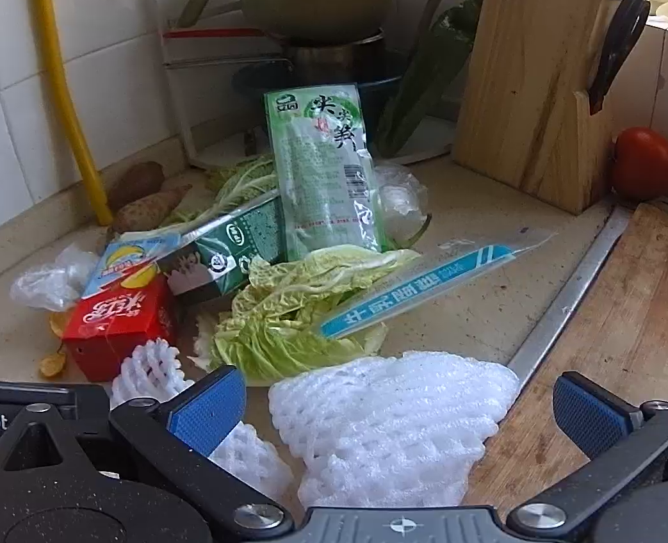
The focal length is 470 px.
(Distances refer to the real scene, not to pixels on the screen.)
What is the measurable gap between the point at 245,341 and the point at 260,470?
0.067 meters

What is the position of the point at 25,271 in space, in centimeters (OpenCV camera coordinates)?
(-31.6, 0.1, 41.4)

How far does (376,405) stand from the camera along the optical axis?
0.175 m

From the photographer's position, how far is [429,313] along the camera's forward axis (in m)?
0.307

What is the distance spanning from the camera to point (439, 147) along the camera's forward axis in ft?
1.594

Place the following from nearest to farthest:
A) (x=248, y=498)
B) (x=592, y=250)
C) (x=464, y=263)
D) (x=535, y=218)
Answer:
1. (x=248, y=498)
2. (x=464, y=263)
3. (x=592, y=250)
4. (x=535, y=218)

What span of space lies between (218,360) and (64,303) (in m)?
0.161

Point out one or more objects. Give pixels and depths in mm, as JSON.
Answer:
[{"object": "tomato", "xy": [644, 162], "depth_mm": 351}, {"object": "knife block", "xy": [538, 101], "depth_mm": 359}]

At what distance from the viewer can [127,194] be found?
46.0cm

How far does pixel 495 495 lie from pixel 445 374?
0.198 ft

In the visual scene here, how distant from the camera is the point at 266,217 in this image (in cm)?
31.4

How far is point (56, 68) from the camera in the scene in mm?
382

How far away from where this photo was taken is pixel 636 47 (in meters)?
0.353

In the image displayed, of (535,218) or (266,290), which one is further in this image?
(535,218)

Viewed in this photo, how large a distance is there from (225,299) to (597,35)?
0.331 m

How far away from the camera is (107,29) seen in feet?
1.362

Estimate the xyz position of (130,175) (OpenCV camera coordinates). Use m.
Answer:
(-0.218, -0.098, 0.469)

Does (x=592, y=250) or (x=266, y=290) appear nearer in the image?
(x=266, y=290)
